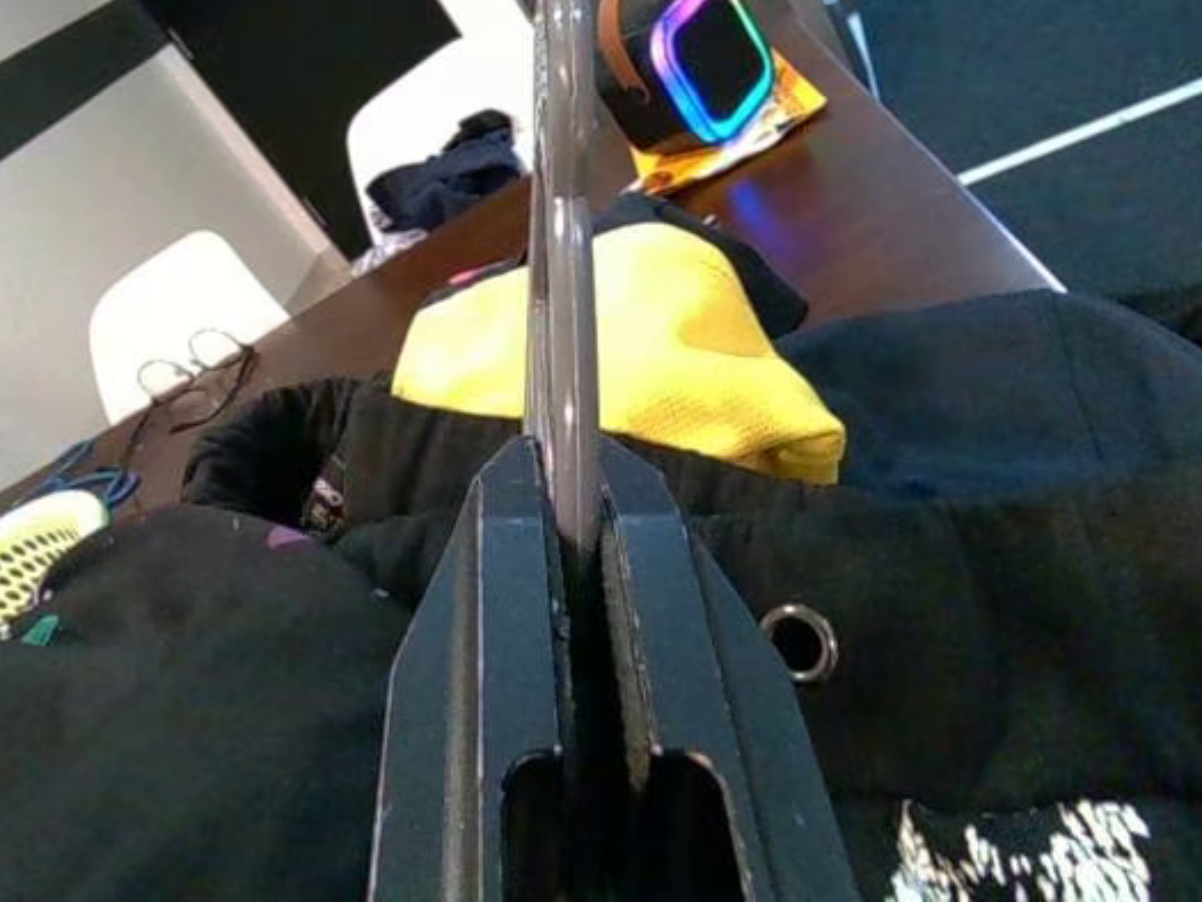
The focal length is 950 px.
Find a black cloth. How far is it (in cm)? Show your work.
Pixel: (422, 193)
Edge pixels: (385, 214), (511, 135)
Size in pixels = sqrt((511 - 385)^2 + (214 - 135)^2) = 149 px
Actual size ≈ 17.0 cm
Distance = focal length * actual size / size in pixels = 950 * 17.0 / 149 = 108.4 cm
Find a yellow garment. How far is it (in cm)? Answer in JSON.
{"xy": [692, 376], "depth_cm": 20.5}
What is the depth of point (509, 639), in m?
0.074
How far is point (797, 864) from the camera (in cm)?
6.1
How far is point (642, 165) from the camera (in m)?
0.593
